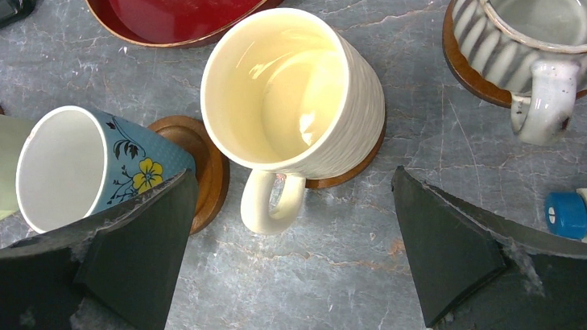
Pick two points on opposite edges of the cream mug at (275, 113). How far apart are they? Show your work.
Actual span ≈ 8.9 cm
Endpoints: (228, 156), (351, 46)
Apparent span = √((351 − 228)² + (156 − 46)²) = 165 px
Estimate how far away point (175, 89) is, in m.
0.34
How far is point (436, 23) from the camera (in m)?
0.26
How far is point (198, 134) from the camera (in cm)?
30.7
